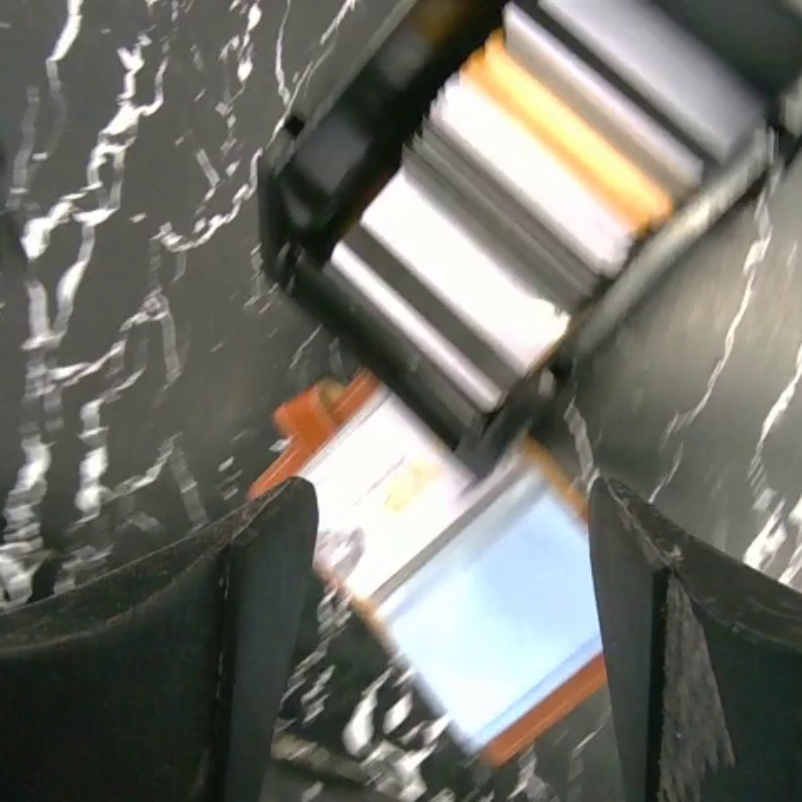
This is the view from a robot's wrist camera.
[request] What's the spacing between the jaw tips and the card holder at pixel x=664, y=112?
[reply] 6.2 in
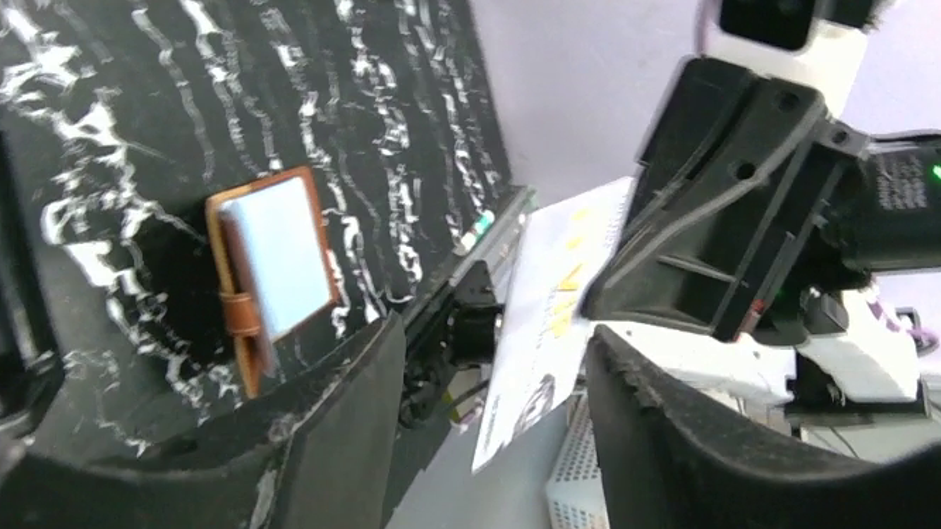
[request] What's the spacing between the jaw tips and the orange-brown leather-look folding card holder at pixel x=265, y=229?
[reply] 11.3 in
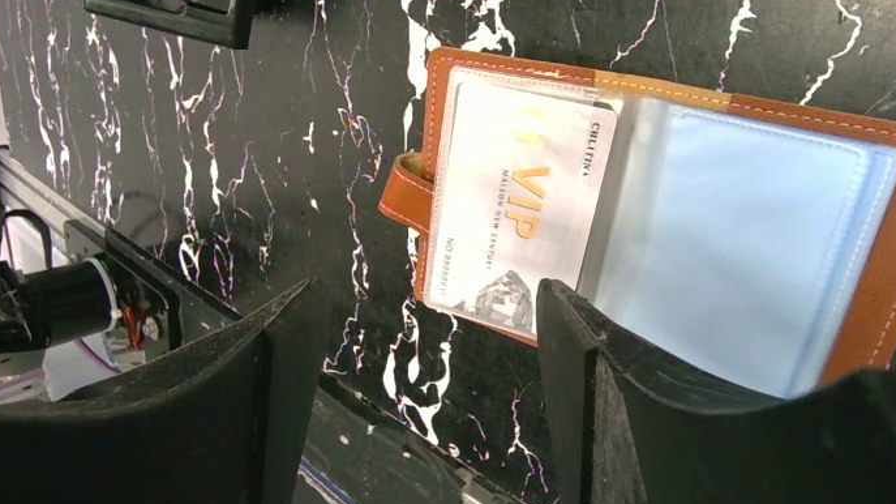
[request] What's the spacing between the jaw tips and the white VIP card at pixel x=524, y=149?
[reply] 2.6 in
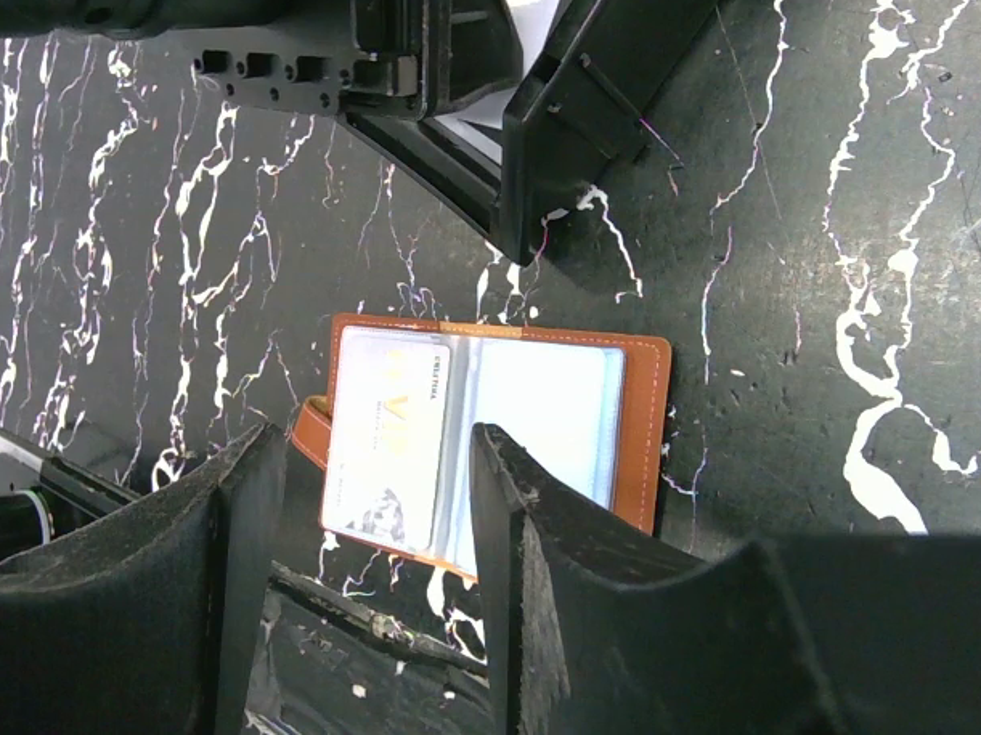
[request] What's the spacing between the jaw tips and the white VIP card at pixel x=390, y=361?
[reply] 6.2 in
